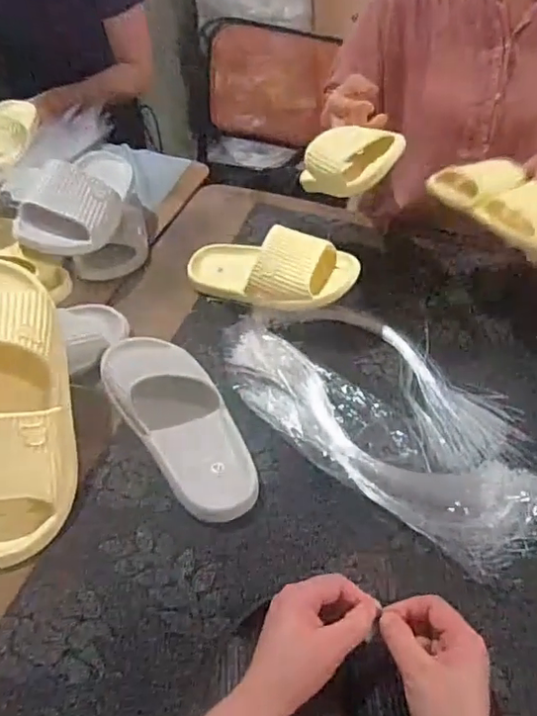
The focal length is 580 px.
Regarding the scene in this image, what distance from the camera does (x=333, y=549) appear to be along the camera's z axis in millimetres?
587

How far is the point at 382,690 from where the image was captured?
443 millimetres

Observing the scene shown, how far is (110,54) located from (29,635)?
1187mm

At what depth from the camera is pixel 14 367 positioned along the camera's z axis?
0.59m

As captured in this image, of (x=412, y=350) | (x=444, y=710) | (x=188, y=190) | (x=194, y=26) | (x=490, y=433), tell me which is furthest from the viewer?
(x=194, y=26)

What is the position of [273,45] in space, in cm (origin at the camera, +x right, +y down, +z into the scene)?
(2.9, -120.2, 227.4)

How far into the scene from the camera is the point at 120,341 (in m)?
0.76

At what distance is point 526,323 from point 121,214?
0.62m

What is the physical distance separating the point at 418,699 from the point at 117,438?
41.2cm

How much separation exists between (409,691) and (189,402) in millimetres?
374

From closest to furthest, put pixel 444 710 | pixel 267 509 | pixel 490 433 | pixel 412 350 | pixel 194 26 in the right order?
pixel 444 710
pixel 267 509
pixel 490 433
pixel 412 350
pixel 194 26

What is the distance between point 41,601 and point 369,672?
0.981 feet

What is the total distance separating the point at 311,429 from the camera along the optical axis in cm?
67.1

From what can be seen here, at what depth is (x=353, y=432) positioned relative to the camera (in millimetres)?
680

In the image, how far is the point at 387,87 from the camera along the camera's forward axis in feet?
3.15

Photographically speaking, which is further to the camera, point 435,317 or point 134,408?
point 435,317

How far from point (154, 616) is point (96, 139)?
0.94 m

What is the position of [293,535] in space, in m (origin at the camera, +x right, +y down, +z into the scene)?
(0.028, 0.184, 0.596)

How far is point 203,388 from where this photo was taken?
0.68 meters

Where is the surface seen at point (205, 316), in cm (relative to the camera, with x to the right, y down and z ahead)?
(-8.5, -5.7, 83.0)

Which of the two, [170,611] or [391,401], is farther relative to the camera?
[391,401]

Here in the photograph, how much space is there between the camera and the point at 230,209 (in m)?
1.02

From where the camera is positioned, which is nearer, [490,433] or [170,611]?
[170,611]
